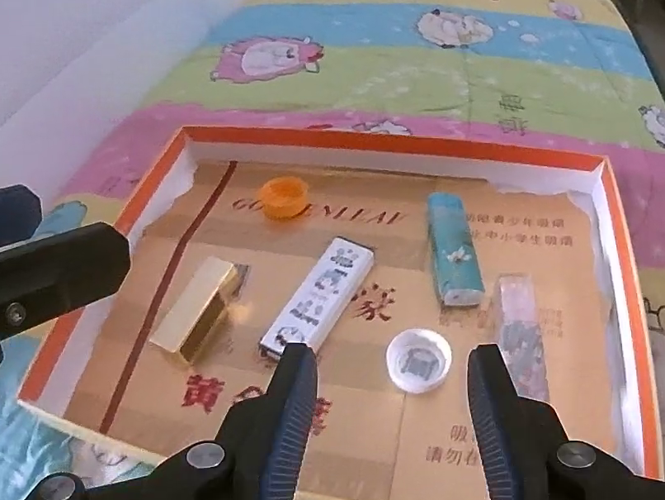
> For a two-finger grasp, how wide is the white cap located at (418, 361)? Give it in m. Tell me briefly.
The white cap located at (418, 361) is roughly 0.032 metres across.
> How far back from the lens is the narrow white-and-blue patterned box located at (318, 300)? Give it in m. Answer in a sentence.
From the lens, the narrow white-and-blue patterned box located at (318, 300) is about 0.256 metres away.
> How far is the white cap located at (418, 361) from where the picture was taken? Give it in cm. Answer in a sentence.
The white cap located at (418, 361) appears at a camera distance of 23.9 centimetres.
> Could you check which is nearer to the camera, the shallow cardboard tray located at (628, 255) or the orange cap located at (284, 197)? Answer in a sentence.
Between the orange cap located at (284, 197) and the shallow cardboard tray located at (628, 255), the nearer to the camera turns out to be the shallow cardboard tray.
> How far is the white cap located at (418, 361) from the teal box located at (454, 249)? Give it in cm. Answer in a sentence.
The estimated distance from the teal box located at (454, 249) to the white cap located at (418, 361) is 7.0 centimetres.
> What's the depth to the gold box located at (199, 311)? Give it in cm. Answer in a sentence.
Looking through the camera, the gold box located at (199, 311) is about 24.6 centimetres away.
